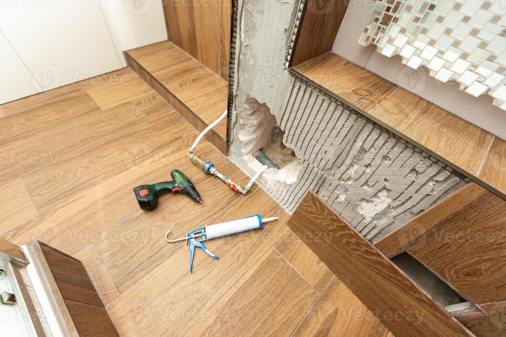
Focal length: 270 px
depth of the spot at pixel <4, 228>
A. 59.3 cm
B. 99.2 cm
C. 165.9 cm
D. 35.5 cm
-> B
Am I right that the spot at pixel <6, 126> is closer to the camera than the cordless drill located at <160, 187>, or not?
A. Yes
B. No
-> B
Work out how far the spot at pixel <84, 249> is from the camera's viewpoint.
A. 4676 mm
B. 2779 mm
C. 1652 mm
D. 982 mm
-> D
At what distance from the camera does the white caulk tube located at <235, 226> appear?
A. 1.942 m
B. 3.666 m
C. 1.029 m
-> C
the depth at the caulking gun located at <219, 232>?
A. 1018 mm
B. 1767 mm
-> A
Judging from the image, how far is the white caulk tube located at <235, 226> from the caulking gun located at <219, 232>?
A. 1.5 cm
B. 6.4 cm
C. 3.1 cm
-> B
